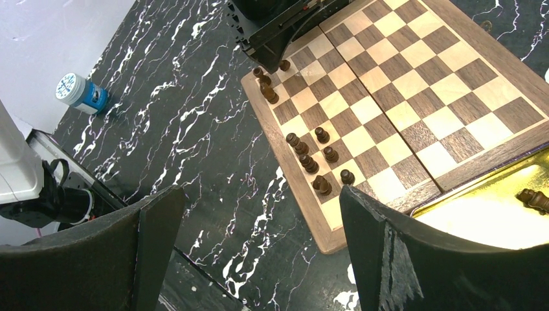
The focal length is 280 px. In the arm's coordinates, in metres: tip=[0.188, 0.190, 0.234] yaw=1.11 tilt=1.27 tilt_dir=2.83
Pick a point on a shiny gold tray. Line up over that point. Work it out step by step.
Shiny gold tray: pixel (481, 214)
Where the gripper would land: (341, 232)
Error right in the picture ≈ 0.145 m
Error up in the picture ≈ 0.009 m
Picture right, in the arm's axes = (cos(yaw), sin(yaw)) = (cos(1.11), sin(1.11)) = (0.445, 0.896)
Picture up, in the arm's axes = (-sin(yaw), cos(yaw)) = (-0.896, 0.445)
Move = error right × picture right + error up × picture up = 0.145 × (0.445, 0.896) + 0.009 × (-0.896, 0.445) = (0.056, 0.134) m
Goal = tip + move = (0.188, 0.190) + (0.056, 0.134) = (0.244, 0.324) m
Distance to move = √(0.056² + 0.134²) = 0.145 m
Lined up to begin with (within 0.02 m)? 0.145 ≥ 0.02, so no
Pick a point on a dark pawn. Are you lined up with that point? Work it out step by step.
Dark pawn: pixel (323, 136)
Where the gripper would land: (341, 232)
Error right in the picture ≈ -0.004 m
Error up in the picture ≈ 0.109 m
Picture right, in the arm's axes = (cos(yaw), sin(yaw)) = (cos(1.11), sin(1.11)) = (0.445, 0.896)
Picture up, in the arm's axes = (-sin(yaw), cos(yaw)) = (-0.896, 0.445)
Move = error right × picture right + error up × picture up = -0.004 × (0.445, 0.896) + 0.109 × (-0.896, 0.445) = (-0.099, 0.045) m
Goal = tip + move = (0.188, 0.190) + (-0.099, 0.045) = (0.089, 0.235) m
Distance to move = √((-0.099)² + 0.045²) = 0.109 m
Lined up (within 0.02 m)? 0.109 ≥ 0.02, so no
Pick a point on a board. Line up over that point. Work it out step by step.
Board: pixel (325, 98)
Where the gripper would land: (341, 232)
Error right in the picture ≈ 0.000 m
Error up in the picture ≈ 0.169 m
Picture right, in the arm's axes = (cos(yaw), sin(yaw)) = (cos(1.11), sin(1.11)) = (0.445, 0.896)
Picture up, in the arm's axes = (-sin(yaw), cos(yaw)) = (-0.896, 0.445)
Move = error right × picture right + error up × picture up = 0.000 × (0.445, 0.896) + 0.169 × (-0.896, 0.445) = (-0.151, 0.075) m
Goal = tip + move = (0.188, 0.190) + (-0.151, 0.075) = (0.037, 0.265) m
Distance to move = √((-0.151)² + 0.075²) = 0.169 m
Lined up to begin with (within 0.02 m)? 0.169 ≥ 0.02, so no
